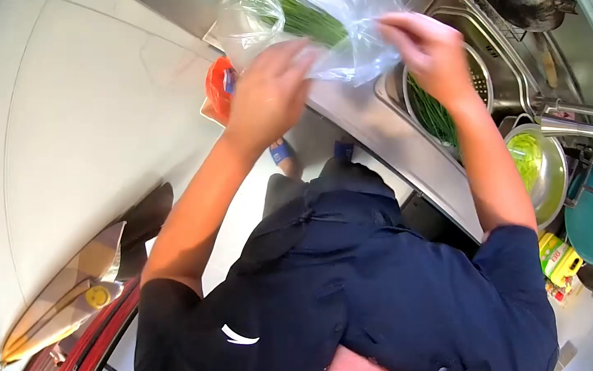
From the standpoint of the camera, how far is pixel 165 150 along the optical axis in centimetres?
71.0

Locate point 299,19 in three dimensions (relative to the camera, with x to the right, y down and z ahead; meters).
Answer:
(0.001, -0.352, 0.454)

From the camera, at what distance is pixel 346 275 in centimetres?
23.7

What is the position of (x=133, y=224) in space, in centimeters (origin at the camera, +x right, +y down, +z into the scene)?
(-58.1, 13.9, 75.5)

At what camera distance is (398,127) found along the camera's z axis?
1.687ft

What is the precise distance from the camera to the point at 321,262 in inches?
10.30

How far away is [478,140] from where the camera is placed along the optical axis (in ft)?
0.828

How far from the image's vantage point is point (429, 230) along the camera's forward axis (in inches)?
51.77

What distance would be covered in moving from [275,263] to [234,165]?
133 mm

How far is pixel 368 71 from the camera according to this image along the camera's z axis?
382 millimetres

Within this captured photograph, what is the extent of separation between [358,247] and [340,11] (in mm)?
463

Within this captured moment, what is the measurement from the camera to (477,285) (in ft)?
0.609

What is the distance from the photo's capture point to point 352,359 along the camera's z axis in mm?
162

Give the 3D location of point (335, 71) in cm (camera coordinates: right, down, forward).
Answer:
(6.6, -19.7, 40.3)
